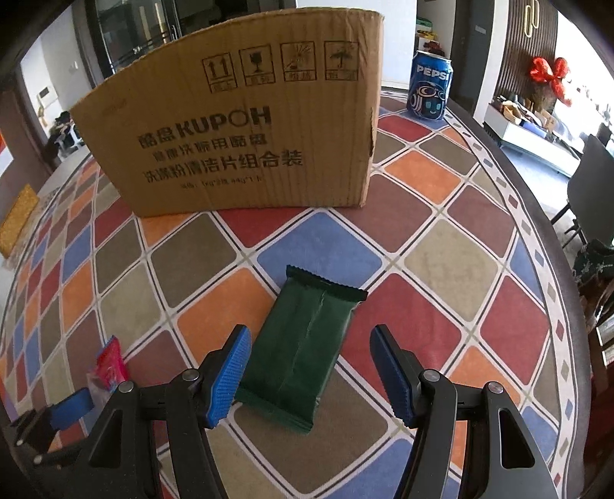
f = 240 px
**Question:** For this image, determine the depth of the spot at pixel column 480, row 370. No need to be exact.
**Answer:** roughly 108 mm

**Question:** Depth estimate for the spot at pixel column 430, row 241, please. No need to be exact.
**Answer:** roughly 167 mm

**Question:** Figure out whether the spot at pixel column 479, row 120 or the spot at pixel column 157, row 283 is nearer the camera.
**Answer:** the spot at pixel column 157, row 283

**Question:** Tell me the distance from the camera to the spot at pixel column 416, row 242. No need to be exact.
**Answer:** roughly 167 mm

